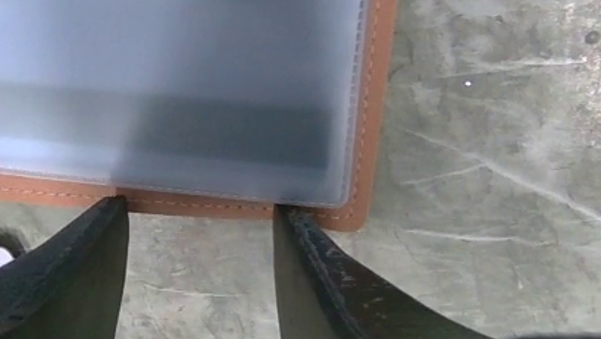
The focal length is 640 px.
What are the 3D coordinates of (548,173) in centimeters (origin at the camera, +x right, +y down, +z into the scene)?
(5.3, 0.1, 14.5)

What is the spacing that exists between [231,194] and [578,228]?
0.256 ft

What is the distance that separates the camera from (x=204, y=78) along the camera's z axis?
127 millimetres

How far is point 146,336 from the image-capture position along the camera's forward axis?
176mm

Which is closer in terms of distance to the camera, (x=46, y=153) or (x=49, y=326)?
(x=49, y=326)

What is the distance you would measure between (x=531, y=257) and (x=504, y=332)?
0.023 meters

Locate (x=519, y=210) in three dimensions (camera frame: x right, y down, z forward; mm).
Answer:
(48, 9, 149)

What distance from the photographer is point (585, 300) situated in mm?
159

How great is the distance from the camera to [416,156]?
145mm

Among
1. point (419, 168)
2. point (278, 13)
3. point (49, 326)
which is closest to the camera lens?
point (49, 326)

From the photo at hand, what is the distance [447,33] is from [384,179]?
1.41 inches

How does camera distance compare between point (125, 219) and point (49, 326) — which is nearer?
point (49, 326)

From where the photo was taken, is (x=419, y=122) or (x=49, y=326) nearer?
(x=49, y=326)

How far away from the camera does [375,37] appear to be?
4.99 inches

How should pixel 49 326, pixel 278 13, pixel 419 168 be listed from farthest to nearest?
pixel 419 168 → pixel 278 13 → pixel 49 326

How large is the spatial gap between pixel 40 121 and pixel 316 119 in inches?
2.33

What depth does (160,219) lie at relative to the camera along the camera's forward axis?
15.7 centimetres

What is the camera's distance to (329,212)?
0.463 feet

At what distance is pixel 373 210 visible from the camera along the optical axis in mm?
152

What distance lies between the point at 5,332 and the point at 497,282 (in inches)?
4.74

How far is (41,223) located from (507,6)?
122mm

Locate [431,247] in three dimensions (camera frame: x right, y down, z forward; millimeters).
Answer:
(30, 18, 155)

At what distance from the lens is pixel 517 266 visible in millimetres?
156
